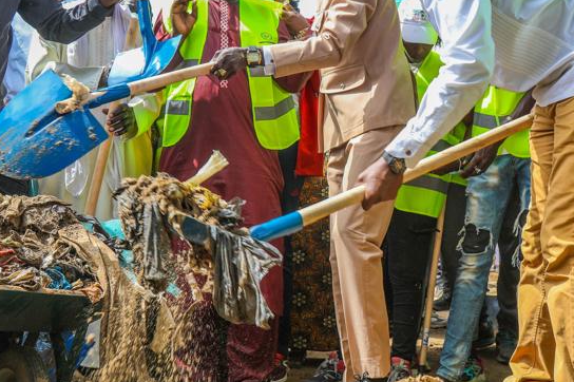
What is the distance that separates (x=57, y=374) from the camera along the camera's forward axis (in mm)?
3890

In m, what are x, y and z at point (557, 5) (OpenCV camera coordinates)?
(1.06, -0.72, 3.36)

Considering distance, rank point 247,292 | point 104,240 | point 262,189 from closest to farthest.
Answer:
point 247,292 < point 104,240 < point 262,189

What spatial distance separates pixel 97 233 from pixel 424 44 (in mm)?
2437

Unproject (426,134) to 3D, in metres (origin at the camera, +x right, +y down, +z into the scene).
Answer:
(0.51, -0.21, 3.24)

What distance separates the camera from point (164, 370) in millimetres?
4045

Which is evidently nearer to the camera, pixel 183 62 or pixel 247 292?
pixel 247 292

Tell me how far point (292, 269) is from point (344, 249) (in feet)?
4.71

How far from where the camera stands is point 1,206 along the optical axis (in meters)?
4.32

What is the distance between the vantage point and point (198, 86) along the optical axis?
5.15m

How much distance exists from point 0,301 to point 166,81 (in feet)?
4.97

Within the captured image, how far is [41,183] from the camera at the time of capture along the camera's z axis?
6326 millimetres

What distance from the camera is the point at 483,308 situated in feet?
20.0

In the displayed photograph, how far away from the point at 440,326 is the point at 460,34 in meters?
4.33

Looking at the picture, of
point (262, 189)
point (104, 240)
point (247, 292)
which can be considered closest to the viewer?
point (247, 292)

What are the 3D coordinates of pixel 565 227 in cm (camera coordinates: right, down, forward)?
(105, 14, 329)

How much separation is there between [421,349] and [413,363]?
0.37ft

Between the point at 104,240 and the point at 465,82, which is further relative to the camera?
the point at 104,240

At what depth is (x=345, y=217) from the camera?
432 cm

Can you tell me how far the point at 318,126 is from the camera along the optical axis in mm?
4908

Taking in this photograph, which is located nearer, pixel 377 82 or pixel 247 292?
pixel 247 292

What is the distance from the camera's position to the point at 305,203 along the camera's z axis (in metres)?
5.69

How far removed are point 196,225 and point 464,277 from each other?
2.26m
